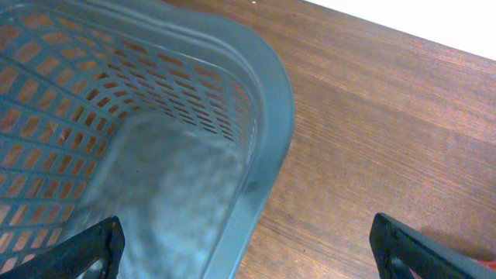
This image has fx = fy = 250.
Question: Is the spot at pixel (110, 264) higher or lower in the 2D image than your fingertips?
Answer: lower

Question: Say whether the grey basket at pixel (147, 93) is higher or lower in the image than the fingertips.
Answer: higher

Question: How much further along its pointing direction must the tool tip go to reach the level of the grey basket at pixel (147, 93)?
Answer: 10.2 in

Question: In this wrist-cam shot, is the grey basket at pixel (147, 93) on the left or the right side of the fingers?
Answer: left

